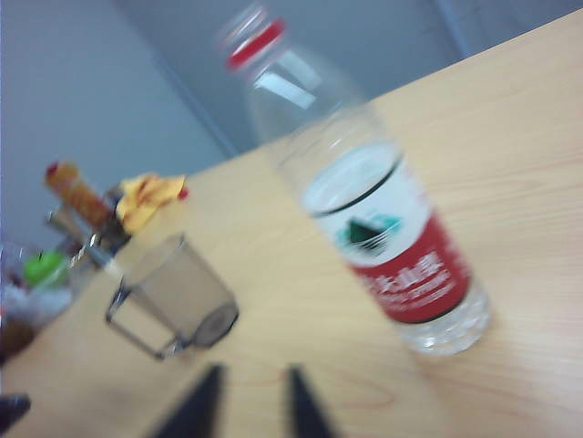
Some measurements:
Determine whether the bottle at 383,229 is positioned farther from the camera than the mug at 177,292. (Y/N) N
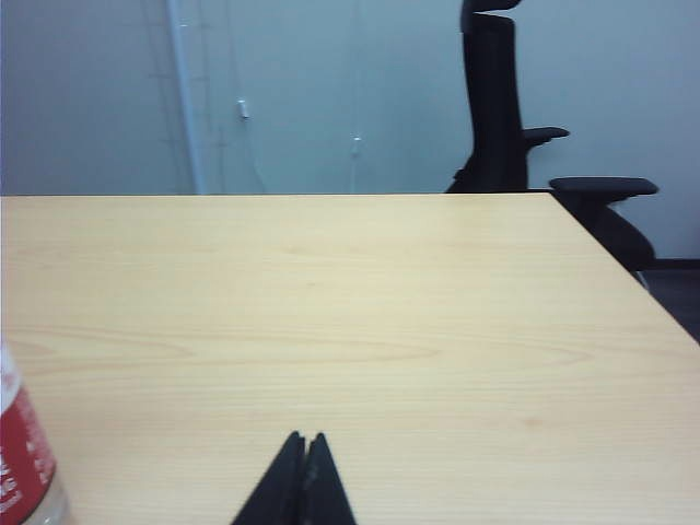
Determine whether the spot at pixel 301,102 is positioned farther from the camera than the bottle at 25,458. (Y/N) Y
